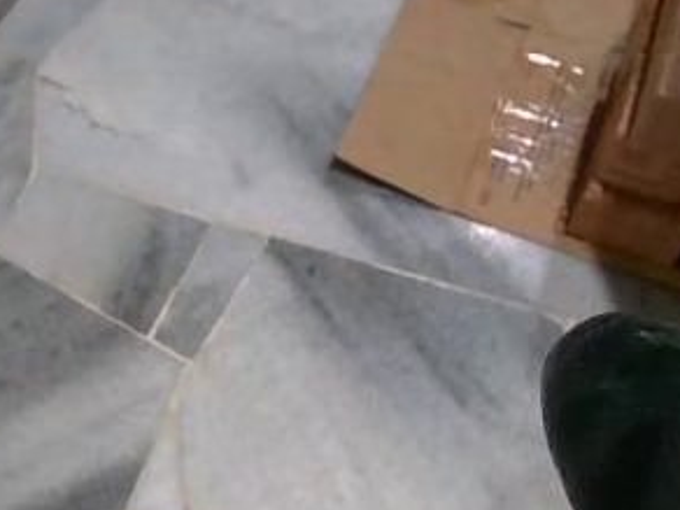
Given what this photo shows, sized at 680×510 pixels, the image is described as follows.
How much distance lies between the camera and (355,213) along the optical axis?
87.1 cm

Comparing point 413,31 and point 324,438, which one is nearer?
point 324,438

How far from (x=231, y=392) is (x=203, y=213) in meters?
0.178

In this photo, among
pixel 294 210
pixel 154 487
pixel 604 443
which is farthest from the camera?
pixel 294 210

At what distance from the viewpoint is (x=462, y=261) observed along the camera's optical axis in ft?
2.809

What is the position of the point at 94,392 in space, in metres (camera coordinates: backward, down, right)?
(-0.763, 0.114, -0.205)

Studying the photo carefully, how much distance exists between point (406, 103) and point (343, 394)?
0.991 ft

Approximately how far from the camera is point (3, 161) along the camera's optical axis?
87.0 centimetres

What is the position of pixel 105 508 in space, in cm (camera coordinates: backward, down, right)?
(-71.6, 20.0, -18.4)

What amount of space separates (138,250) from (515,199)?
344mm

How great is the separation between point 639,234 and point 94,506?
50.9 cm

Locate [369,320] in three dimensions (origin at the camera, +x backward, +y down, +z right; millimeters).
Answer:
(-818, 56, 23)

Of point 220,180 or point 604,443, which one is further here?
point 220,180

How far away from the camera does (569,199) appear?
0.892 meters

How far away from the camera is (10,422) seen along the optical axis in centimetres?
74.4

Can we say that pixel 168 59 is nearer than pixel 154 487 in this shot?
No

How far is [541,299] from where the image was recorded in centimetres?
84.5

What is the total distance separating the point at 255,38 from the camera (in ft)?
3.167

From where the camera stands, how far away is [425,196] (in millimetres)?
879

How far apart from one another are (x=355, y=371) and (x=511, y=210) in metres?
0.213

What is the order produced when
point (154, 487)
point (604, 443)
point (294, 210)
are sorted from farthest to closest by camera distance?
point (294, 210) → point (154, 487) → point (604, 443)

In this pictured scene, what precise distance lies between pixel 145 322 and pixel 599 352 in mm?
730

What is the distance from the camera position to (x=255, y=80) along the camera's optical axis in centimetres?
93.8
